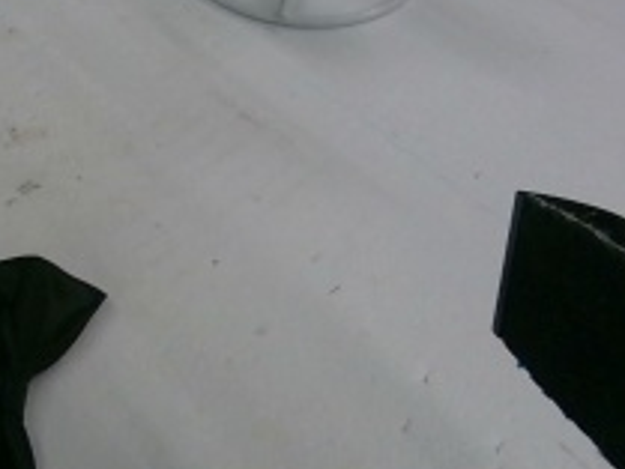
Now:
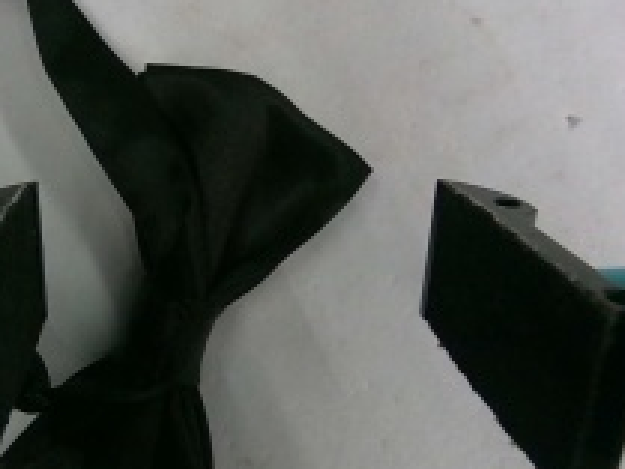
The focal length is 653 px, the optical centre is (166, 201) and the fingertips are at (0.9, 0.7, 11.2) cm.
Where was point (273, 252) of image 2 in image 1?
[58, 343]
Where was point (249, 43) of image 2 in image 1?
[41, 251]
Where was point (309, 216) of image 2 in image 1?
[74, 321]
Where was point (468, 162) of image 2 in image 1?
[164, 289]
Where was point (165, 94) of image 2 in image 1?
out of view
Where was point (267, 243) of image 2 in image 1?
[53, 338]
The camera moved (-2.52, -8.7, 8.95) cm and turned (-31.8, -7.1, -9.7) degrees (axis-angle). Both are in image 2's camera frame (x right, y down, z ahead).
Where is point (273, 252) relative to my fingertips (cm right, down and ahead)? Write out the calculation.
In image 1: (58, 343)
Lens distortion: small
Without the rotation = (58, 343) rotated by (31.8, 7.1, 9.7) degrees = (148, -43)
Parallax in y = -43 − 252 = -295 px
Pixels from centre = -43 − 201 = -244 px
Depth = (focal length × move down − pixels from centre × move ahead) / parallax = (653 × (-8.7) − (-244) × 8.95) / (-295) = (-5681.1 − (-2183.8)) / (-295) = -3497.3 / (-295) = 11.9 cm
Right of the camera = (x − centre x) × depth / focal length = (273 − 166) × 11.9 / 653 = 1.9 cm
Down from the camera = (y − centre y) × depth / focal length = (252 − 201) × 11.9 / 653 = 0.9 cm
From the fingertips = (right, down, depth) − fingertips = (1.9, 0.9, 11.9) − (0.9, 0.7, 11.2) = (1.0, 0.2, 0.7) cm
Between the fingers? maybe
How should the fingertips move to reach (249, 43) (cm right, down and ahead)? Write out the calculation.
In image 1: (41, 251)
Lens distortion: small
Without the rotation = (41, 251) rotated by (31.8, 7.1, 9.7) degrees = (141, -152)
Parallax in y = -152 − 43 = -195 px
Pixels from centre = -152 − 201 = -353 px
Depth = (focal length × move down − pixels from centre × move ahead) / parallax = (653 × (-8.7) − (-353) × 8.95) / (-195) = (-5681.1 − (-3159.35)) / (-195) = -2521.75 / (-195) = 12.9 cm
Right of the camera = (x − centre x) × depth / focal length = (249 − 166) × 12.9 / 653 = 1.6 cm
Down from the camera = (y − centre y) × depth / focal length = (43 − 201) × 12.9 / 653 = -3.1 cm
From the fingertips = (right, down, depth) − fingertips = (1.6, -3.1, 12.9) − (0.9, 0.7, 11.2) = (0.7, -3.8, 1.7) cm
Between the fingers? no
